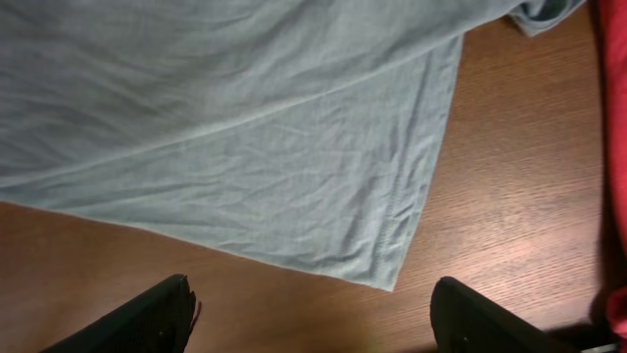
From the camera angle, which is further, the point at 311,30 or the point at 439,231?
the point at 439,231

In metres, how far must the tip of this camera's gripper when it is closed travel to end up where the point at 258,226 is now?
0.185

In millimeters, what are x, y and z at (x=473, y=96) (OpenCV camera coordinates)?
(134, -64, 259)

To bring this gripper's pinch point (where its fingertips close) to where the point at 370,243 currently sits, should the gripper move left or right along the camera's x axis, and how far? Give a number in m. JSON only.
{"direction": "right", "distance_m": 0.052}

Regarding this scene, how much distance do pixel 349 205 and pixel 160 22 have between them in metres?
0.215

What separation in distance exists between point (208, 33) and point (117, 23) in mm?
75

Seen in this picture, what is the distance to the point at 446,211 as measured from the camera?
27.1 cm

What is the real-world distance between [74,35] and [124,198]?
0.139 m

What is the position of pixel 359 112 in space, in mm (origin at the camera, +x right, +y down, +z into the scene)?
(40, -52, 261)

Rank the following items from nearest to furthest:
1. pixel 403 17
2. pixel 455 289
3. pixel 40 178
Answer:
pixel 455 289 < pixel 403 17 < pixel 40 178

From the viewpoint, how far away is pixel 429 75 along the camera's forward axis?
0.840 ft

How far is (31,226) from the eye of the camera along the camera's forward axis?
27.7 cm

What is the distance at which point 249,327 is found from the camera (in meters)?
0.286

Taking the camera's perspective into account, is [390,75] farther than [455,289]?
Yes

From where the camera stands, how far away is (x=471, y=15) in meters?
0.251

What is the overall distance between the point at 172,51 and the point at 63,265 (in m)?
0.213

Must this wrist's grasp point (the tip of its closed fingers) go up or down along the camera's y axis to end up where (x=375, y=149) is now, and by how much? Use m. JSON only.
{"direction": "up", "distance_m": 0.056}

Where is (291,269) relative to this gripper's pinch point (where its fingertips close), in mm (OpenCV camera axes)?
(-17, 47, 184)

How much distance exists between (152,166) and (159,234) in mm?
60

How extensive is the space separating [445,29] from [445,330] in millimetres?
239

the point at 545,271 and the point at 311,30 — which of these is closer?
the point at 311,30

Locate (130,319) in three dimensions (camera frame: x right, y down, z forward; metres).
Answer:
(-0.037, 0.030, 0.065)

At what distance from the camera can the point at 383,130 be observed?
0.860 feet

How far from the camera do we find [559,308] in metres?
0.281

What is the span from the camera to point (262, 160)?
0.267 metres

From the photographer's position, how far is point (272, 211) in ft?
0.893

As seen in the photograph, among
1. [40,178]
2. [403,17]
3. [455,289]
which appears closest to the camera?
[455,289]
